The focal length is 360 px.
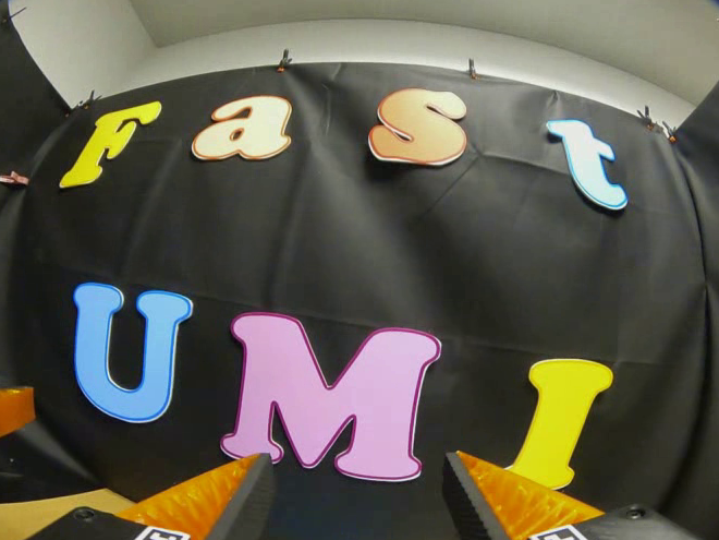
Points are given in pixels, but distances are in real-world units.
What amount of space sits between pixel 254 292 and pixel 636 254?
28.57 inches

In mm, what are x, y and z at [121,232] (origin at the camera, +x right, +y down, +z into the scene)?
(-478, -97, 584)

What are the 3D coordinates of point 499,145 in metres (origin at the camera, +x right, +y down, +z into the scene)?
(0.284, -0.294, 0.634)

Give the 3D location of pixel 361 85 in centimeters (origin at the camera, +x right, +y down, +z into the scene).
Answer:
(0.5, -51.8, 75.2)

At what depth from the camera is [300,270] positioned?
1.809 ft

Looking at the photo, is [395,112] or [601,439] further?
[395,112]

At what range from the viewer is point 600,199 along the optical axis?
1.886ft

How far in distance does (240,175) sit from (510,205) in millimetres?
501

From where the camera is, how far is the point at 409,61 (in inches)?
34.69

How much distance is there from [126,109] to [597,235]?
1122 mm

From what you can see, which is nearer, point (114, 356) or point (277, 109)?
point (114, 356)

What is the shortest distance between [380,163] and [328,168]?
0.317ft

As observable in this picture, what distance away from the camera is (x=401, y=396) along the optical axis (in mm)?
489

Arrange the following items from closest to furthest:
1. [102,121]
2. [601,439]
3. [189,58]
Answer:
[601,439] < [102,121] < [189,58]

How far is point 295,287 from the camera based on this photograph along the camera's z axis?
0.543 m

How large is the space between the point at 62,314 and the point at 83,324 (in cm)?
6.7

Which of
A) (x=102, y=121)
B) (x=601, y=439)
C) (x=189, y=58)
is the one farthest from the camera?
(x=189, y=58)

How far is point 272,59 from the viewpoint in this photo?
857mm

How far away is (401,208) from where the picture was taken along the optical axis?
1.903 ft

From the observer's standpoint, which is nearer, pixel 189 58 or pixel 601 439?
pixel 601 439

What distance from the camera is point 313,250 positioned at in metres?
0.560

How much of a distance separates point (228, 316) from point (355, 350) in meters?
0.218

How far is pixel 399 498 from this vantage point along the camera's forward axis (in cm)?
46.3
